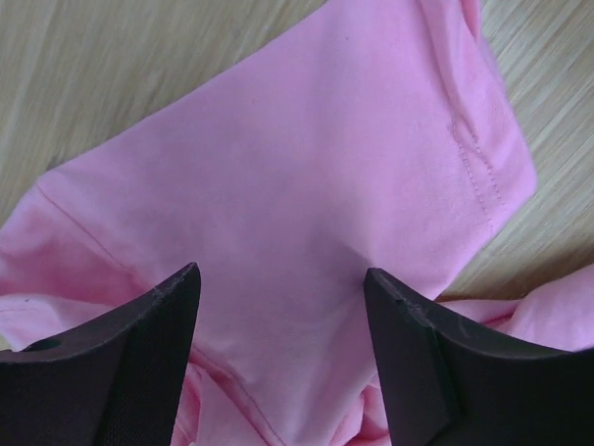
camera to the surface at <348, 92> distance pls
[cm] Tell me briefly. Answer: Looks like 14.2cm.
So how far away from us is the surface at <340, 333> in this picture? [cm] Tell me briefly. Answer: About 15.6cm.
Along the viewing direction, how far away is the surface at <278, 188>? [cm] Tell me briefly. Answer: Looks like 15.2cm.
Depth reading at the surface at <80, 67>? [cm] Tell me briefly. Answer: Its depth is about 14.5cm.
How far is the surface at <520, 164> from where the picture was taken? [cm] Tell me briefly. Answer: Its depth is about 14.1cm.
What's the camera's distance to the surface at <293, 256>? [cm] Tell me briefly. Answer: 15.8cm from the camera.
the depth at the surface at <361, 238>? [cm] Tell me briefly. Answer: Close to 15.4cm.
